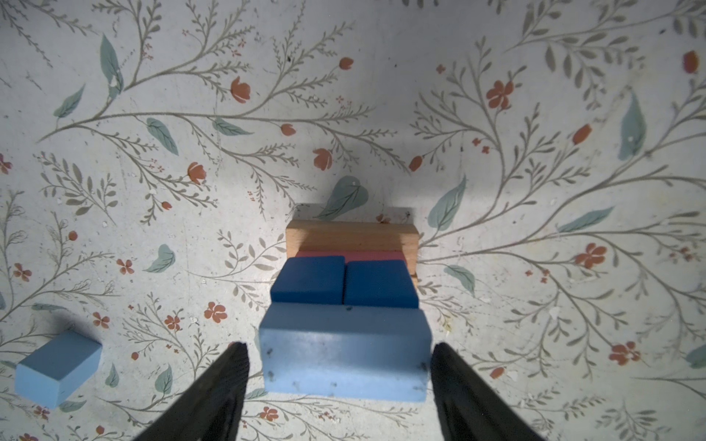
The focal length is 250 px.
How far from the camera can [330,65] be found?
0.129 m

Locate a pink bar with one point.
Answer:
(349, 254)

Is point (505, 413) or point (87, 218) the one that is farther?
point (87, 218)

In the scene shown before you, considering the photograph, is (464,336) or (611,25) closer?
(611,25)

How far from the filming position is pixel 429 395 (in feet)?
0.608

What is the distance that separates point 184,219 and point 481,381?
172mm

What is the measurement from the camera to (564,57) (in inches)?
4.72

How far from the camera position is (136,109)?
5.60 inches

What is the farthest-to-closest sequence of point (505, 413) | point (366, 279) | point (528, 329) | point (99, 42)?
point (528, 329) > point (99, 42) > point (366, 279) > point (505, 413)

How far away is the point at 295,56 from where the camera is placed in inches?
5.06

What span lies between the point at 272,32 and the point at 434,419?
0.268 m

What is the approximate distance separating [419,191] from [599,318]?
0.141 m

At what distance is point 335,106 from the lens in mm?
134

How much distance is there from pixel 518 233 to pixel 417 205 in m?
0.062

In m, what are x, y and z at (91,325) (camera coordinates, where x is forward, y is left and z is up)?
(0.192, 0.193, -0.081)

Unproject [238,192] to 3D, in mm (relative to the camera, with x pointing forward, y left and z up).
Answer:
(152, 62, 13)

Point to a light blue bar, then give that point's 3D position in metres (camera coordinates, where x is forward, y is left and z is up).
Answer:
[344,355], at (0.085, -0.001, -0.045)

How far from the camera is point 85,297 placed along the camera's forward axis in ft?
0.604

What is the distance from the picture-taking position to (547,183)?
0.137 m
